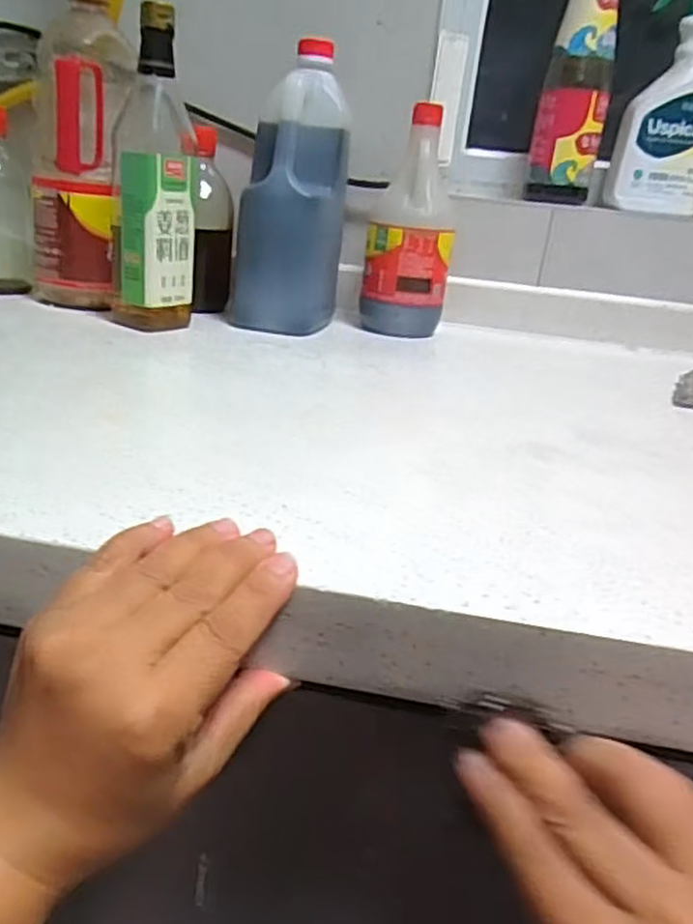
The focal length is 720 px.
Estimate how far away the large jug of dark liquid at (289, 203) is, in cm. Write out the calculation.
Edge pixels: (310, 37), (279, 333)
True span: about 28.9 cm
Apparent span = sqrt((310 - 279)^2 + (333 - 37)^2) = 298 px
Distance = focal length * true span / apparent span = 720 * 28.9 / 298 = 69.8 cm
